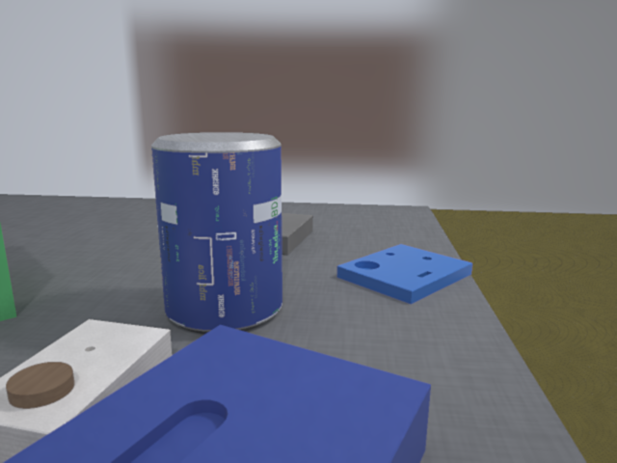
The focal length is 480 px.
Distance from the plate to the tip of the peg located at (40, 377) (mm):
6 millimeters
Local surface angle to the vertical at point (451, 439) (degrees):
90 deg
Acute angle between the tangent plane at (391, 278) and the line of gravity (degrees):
89 deg
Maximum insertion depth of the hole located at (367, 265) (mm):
6 millimeters
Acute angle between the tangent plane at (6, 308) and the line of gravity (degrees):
0 deg
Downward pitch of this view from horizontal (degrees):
16 deg
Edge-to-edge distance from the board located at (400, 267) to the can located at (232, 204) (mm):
59 millimeters
